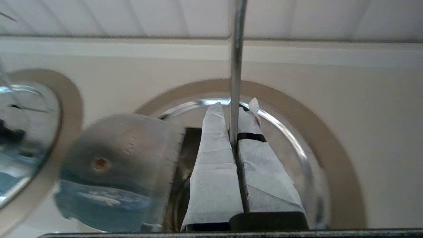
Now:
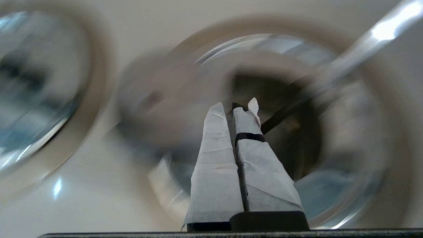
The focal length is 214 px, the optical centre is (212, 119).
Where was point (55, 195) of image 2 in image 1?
out of view
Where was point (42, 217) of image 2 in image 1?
out of view
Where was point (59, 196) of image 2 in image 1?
out of view
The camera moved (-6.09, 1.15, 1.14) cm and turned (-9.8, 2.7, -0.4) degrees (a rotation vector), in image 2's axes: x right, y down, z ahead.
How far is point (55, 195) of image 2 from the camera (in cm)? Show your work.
Same point in image 1: out of view, so can't triangulate
Estimated depth ≈ 25.4 cm
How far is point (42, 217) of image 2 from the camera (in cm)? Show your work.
Same point in image 1: out of view, so can't triangulate
Estimated depth ≈ 24.5 cm
